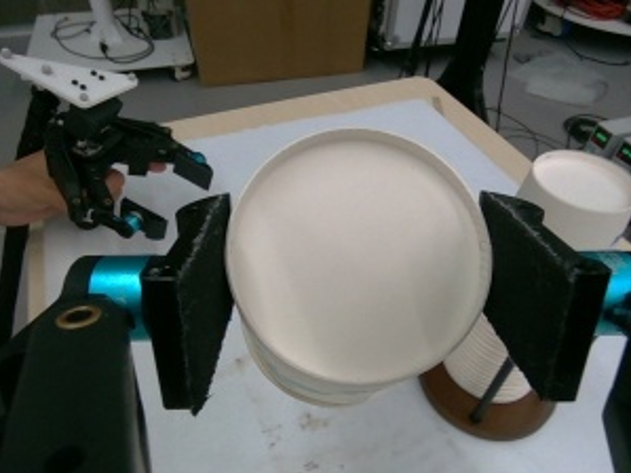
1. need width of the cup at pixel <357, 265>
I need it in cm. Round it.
approximately 5 centimeters
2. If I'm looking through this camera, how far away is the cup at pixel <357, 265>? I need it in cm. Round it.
approximately 10 centimeters
